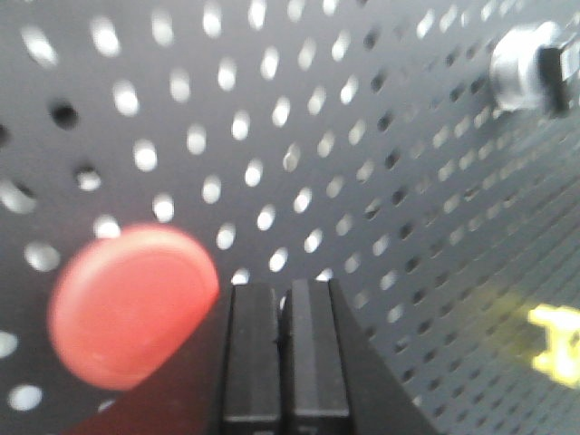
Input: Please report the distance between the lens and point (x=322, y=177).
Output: 15.4 centimeters from the camera.
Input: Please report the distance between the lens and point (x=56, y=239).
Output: 11.4 centimeters from the camera.
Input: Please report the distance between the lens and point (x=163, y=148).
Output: 12.3 centimeters from the camera.
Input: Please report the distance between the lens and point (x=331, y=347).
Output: 8.3 centimeters from the camera.
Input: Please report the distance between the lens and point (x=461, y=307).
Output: 21.0 centimeters from the camera.
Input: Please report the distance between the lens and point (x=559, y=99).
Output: 19.7 centimeters from the camera.
